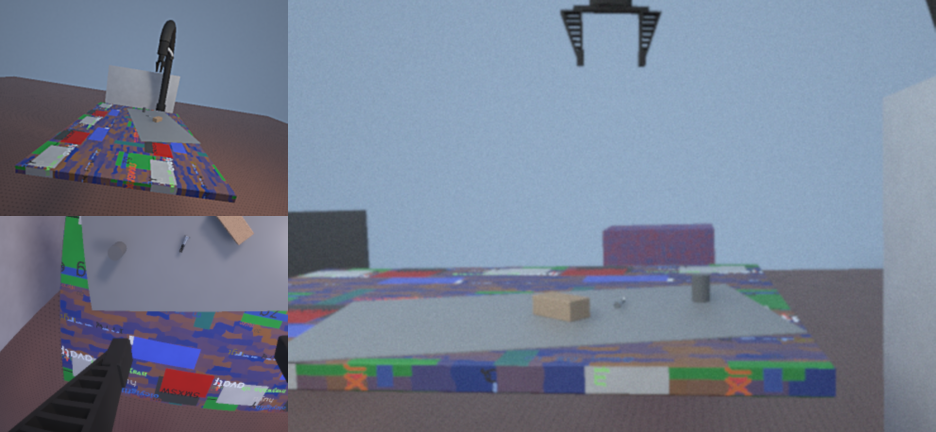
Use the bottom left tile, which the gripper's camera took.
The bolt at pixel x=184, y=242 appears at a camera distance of 0.367 m.
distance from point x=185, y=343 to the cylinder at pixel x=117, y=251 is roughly 0.231 m
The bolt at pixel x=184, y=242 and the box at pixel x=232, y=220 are 0.086 m apart.
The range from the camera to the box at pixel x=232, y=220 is 0.321 m.
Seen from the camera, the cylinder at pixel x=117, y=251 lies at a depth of 0.361 m.
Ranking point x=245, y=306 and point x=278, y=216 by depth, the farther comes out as point x=245, y=306.
